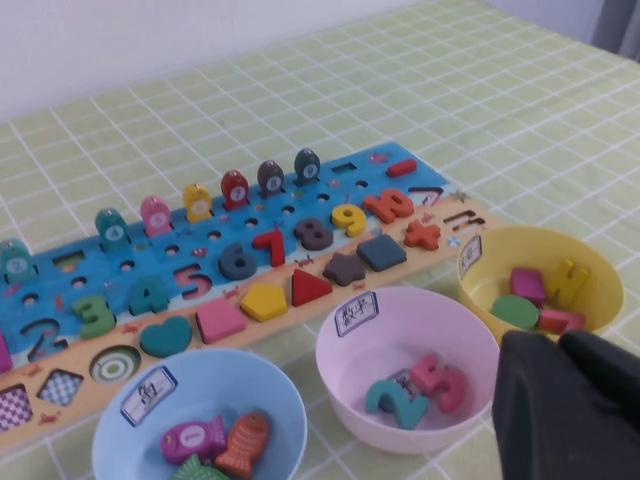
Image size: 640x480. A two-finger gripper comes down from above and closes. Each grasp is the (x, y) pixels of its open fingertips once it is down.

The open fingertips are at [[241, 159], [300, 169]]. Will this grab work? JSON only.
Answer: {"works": false, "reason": "finger_hits_object"}

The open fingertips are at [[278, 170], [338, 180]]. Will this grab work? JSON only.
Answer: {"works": true}

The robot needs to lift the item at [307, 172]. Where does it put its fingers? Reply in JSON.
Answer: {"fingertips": [[277, 171], [337, 183]]}

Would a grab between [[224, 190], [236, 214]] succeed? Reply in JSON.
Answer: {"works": true}

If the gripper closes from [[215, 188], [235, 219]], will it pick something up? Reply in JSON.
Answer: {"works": true}

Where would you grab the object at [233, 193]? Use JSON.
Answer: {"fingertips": [[216, 194], [255, 207]]}

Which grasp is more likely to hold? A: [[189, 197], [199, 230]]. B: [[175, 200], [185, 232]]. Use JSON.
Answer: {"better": "A", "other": "blocked"}

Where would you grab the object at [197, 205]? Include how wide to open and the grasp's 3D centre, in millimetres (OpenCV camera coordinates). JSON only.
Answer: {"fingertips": [[175, 203], [221, 222]], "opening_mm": 54, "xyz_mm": [-112, -31, 551]}

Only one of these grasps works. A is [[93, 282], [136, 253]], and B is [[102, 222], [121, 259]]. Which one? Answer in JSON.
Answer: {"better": "B", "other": "misses"}

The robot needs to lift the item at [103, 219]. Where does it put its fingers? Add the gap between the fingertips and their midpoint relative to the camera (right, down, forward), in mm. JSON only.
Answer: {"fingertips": [[89, 251], [129, 224]], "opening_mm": 44, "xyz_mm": [-181, -8, 524]}

